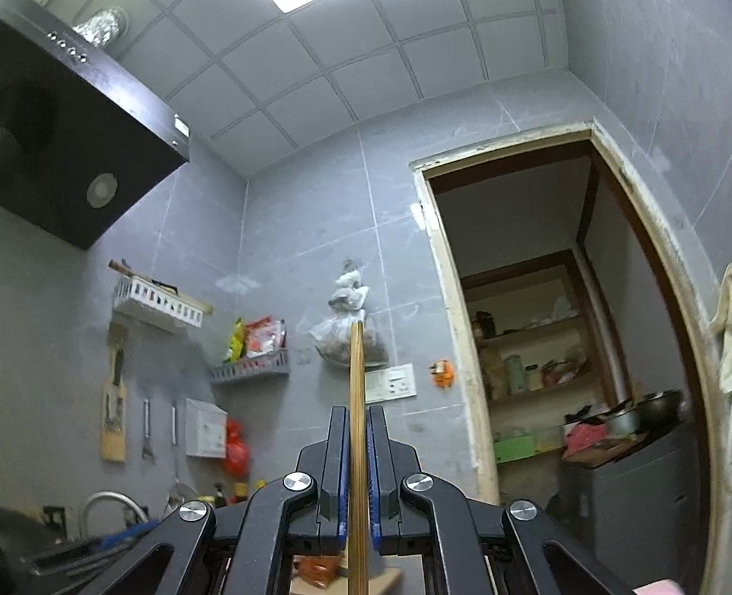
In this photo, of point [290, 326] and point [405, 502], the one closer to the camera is point [405, 502].
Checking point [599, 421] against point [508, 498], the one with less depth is point [599, 421].
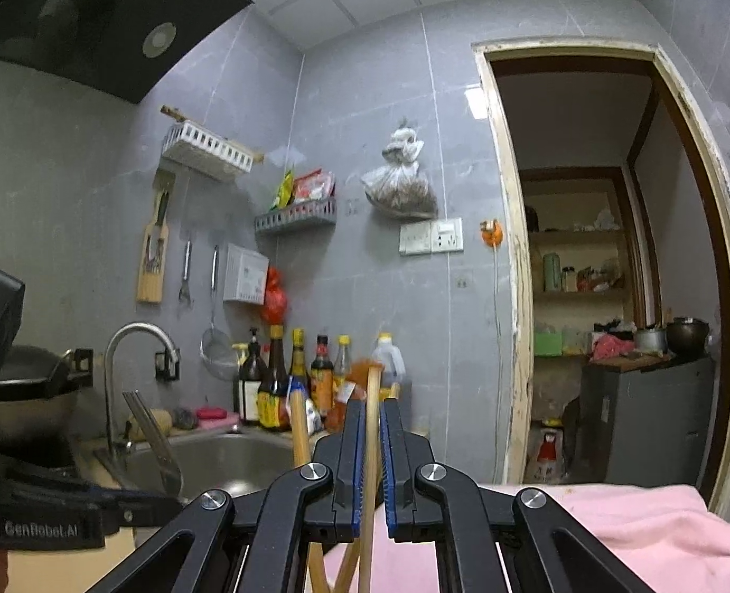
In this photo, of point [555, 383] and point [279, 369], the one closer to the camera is point [279, 369].
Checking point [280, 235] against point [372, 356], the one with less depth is point [372, 356].
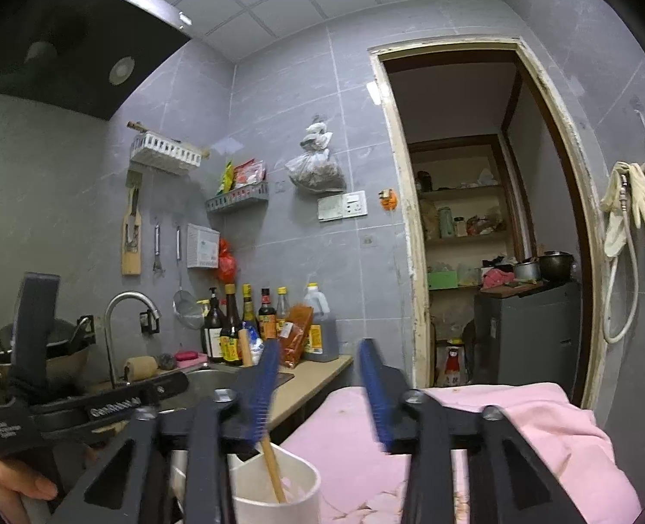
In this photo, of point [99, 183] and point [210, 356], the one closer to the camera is point [99, 183].
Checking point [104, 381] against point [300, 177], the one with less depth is point [104, 381].
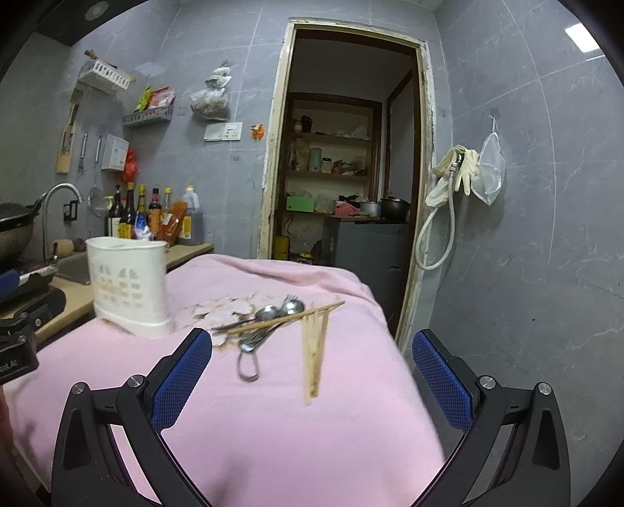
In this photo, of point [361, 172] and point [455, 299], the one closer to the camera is point [455, 299].
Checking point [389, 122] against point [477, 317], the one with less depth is point [477, 317].
